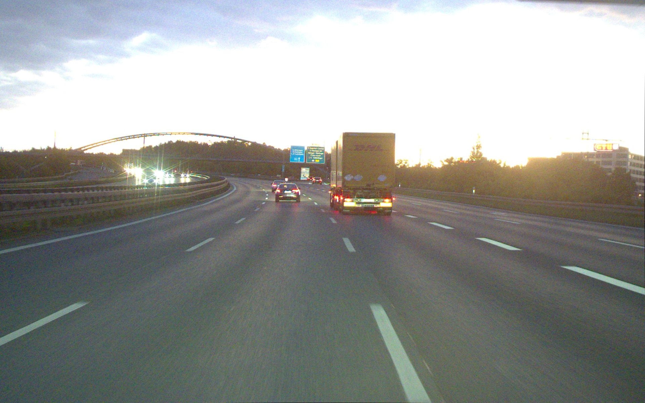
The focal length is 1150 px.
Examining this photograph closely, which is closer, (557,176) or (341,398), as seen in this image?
(341,398)

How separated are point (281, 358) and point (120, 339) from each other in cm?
206

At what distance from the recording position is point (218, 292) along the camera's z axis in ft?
53.0

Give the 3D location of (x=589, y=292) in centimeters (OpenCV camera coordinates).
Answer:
(388, 135, 1656)

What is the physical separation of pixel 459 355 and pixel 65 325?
449 cm

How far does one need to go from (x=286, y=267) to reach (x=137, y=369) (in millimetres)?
11635

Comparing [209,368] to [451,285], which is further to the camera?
[451,285]

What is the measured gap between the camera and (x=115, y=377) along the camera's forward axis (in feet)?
29.8

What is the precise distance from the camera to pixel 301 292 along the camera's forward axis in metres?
16.4

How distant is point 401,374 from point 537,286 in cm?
840

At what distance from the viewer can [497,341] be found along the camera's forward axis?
36.8ft

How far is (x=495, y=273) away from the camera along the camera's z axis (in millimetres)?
19730

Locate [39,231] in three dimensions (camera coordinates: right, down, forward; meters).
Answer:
(-7.69, 0.94, 31.50)

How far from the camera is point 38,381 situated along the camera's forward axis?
8.84 metres

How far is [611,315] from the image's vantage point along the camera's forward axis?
44.4 ft

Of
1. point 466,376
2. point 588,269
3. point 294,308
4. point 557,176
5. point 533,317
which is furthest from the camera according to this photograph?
point 557,176

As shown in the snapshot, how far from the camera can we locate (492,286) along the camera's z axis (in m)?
17.3

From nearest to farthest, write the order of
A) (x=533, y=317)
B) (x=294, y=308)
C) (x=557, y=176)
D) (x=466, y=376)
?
(x=466, y=376) → (x=533, y=317) → (x=294, y=308) → (x=557, y=176)

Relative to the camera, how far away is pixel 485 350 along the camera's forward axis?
10543 millimetres

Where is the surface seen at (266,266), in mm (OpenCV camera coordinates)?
(-995, 1261, 21302)

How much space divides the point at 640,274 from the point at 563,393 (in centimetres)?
1160

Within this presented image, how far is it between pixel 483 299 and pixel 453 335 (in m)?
3.78

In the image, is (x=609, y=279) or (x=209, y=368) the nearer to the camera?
(x=209, y=368)
